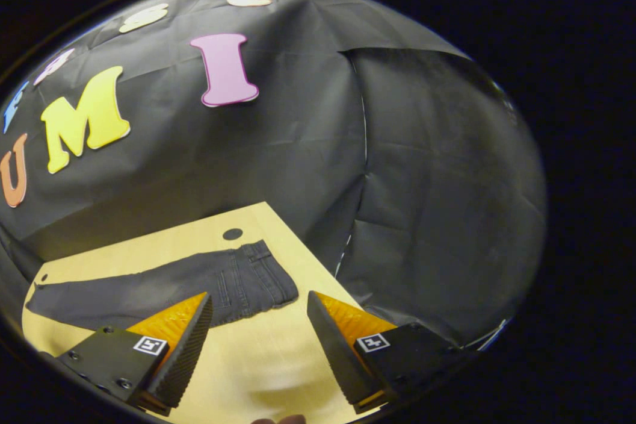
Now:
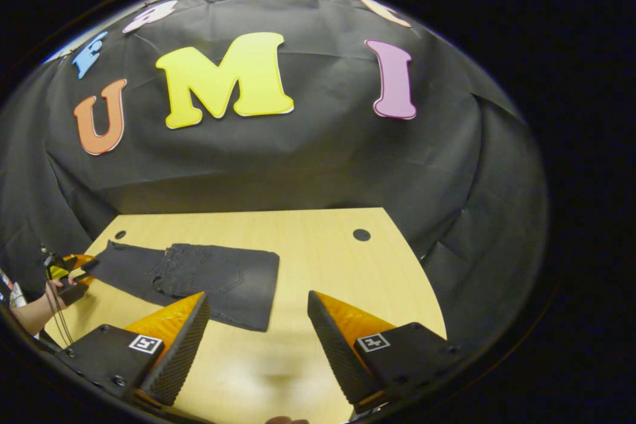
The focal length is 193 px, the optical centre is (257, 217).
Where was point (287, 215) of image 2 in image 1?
[159, 233]
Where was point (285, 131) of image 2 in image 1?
[128, 151]
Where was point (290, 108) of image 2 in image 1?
[128, 129]
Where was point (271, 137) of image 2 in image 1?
[117, 161]
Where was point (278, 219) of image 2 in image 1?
[150, 238]
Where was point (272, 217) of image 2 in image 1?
[146, 238]
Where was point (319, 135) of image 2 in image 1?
[155, 146]
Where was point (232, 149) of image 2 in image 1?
[93, 180]
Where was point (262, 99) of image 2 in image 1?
[105, 129]
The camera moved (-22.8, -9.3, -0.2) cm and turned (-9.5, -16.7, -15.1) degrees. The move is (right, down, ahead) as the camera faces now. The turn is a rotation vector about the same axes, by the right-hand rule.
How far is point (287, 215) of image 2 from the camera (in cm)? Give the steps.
In image 1: (159, 233)
Lens distortion: too large to triangulate
Depth by eye ≈ 61.3 cm
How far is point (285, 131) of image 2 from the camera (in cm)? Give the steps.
In image 1: (128, 151)
Lens distortion: too large to triangulate
Depth by eye ≈ 43.9 cm
